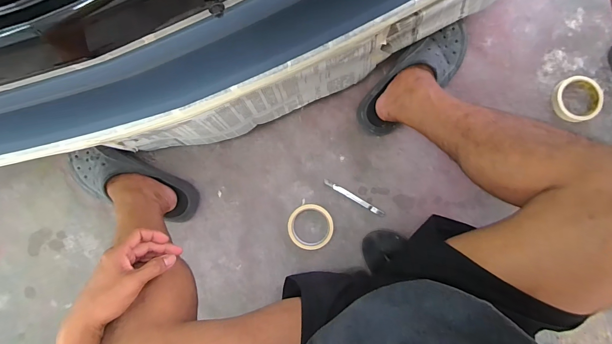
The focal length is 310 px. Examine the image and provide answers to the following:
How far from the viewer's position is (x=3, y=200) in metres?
0.691

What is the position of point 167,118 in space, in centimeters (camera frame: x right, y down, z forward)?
(-22.1, -8.6, 49.0)

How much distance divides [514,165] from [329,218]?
1.151ft

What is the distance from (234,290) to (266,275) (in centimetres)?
7.9

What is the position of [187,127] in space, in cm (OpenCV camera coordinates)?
(-21.5, -8.1, 55.7)

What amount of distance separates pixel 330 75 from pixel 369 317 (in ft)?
1.395

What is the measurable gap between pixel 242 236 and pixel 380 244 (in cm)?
30.1

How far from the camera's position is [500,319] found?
30.4 cm

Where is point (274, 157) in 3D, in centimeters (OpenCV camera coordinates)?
(-7.0, -3.2, 68.1)

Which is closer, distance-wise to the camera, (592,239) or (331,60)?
(592,239)

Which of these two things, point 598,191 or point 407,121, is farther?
point 407,121

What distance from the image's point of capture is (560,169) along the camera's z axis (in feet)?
1.296

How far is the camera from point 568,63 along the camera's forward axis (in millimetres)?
677

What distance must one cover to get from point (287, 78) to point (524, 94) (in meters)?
0.544

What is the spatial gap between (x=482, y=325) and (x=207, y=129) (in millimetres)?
499

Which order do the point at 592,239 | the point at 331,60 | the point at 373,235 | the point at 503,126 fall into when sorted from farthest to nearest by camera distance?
the point at 373,235 → the point at 331,60 → the point at 503,126 → the point at 592,239

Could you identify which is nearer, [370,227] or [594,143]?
[594,143]

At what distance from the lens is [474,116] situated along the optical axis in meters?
0.490

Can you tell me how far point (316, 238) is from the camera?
2.203ft

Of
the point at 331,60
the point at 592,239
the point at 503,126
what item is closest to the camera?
the point at 592,239

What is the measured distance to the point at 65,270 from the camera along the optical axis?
0.683m

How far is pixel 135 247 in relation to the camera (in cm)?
42.9

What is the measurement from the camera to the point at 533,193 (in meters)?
0.420
